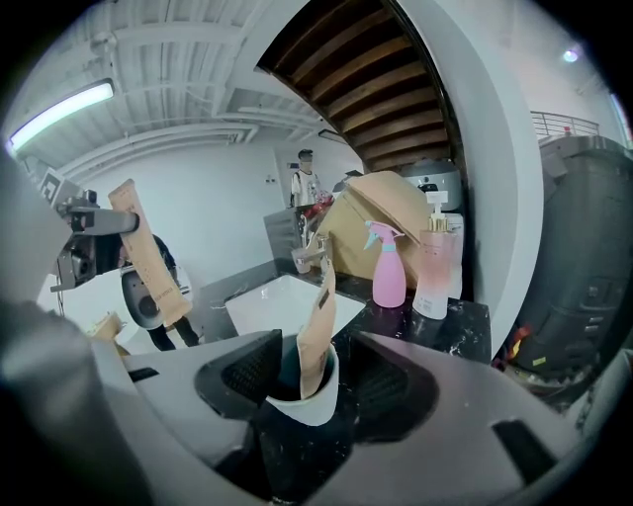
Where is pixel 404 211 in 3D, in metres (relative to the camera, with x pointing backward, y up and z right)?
(-0.359, 0.113, 0.230)

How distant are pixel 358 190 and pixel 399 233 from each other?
144 mm

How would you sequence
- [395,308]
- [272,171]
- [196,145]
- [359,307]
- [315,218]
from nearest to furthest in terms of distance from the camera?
1. [395,308]
2. [359,307]
3. [315,218]
4. [196,145]
5. [272,171]

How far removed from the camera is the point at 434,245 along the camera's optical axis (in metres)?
0.235

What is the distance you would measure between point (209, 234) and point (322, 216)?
1989 millimetres

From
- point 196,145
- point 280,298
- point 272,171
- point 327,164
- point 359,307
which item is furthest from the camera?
point 327,164

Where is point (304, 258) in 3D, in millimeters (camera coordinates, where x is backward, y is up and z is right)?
(-483, -14, -45)

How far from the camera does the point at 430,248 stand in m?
0.243

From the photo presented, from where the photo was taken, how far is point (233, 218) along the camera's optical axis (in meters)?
2.173

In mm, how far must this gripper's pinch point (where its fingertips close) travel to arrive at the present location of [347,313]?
281

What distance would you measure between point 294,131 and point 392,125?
1.789m

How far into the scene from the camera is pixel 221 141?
175.6cm

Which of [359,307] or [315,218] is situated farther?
[315,218]

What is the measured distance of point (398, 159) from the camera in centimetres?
186.6

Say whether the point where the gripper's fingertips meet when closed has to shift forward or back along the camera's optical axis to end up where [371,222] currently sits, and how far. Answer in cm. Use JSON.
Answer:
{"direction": "forward", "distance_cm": 23.0}

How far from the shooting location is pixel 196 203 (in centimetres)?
177.5

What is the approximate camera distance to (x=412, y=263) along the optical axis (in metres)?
0.367

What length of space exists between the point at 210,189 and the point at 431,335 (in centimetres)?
273.6

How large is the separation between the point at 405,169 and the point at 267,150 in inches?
93.17

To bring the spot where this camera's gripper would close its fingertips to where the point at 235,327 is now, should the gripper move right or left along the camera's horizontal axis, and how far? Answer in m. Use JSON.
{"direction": "left", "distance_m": 0.226}

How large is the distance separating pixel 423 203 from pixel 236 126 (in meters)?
2.480

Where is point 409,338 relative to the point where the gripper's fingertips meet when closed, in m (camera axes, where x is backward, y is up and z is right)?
(-0.131, -0.110, 0.184)

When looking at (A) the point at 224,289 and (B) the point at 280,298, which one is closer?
(B) the point at 280,298

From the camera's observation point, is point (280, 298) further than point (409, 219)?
Yes

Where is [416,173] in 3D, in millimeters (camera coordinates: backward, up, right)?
(-1021, 675, 826)

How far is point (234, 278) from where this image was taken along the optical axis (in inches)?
29.71

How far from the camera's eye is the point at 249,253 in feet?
7.886
